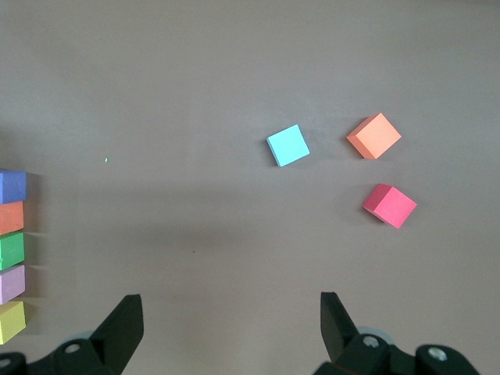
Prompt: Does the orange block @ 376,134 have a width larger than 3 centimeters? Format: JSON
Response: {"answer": true}

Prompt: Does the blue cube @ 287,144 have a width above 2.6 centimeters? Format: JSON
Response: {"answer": true}

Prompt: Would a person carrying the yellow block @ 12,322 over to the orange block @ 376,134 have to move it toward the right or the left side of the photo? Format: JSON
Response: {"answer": "right"}

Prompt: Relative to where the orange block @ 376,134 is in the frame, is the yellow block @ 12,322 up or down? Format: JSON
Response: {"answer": "down"}

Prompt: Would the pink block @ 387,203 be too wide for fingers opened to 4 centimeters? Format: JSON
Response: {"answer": true}

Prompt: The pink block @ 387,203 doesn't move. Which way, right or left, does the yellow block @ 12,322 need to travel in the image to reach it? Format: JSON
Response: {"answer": "right"}

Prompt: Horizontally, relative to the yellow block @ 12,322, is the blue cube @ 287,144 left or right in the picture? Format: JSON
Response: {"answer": "right"}

